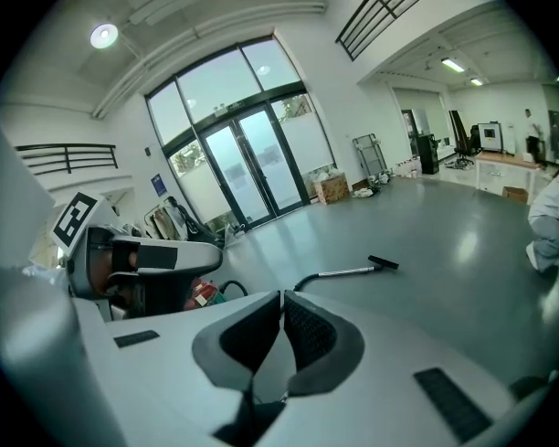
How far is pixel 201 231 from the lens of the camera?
2.67 metres

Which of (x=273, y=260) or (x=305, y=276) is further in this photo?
(x=273, y=260)

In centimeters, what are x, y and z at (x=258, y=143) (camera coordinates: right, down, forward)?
(-46.1, -168.6, 268.6)

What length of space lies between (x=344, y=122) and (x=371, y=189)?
62.77 inches

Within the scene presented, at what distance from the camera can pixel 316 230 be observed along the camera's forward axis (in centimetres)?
196.1

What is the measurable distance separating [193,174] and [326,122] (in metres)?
3.11

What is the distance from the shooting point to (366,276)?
95.1cm

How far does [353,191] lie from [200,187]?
3432 millimetres

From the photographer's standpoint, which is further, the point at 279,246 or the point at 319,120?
the point at 319,120

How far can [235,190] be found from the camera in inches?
116.28

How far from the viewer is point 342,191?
2.72 metres

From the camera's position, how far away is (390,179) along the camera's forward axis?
101.17 inches

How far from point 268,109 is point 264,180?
5.135 feet

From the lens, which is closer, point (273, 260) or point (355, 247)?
point (355, 247)

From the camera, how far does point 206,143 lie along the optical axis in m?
2.56

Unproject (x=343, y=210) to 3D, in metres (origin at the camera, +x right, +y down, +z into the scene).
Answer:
(1.081, -0.215, 2.189)

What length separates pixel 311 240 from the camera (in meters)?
1.78
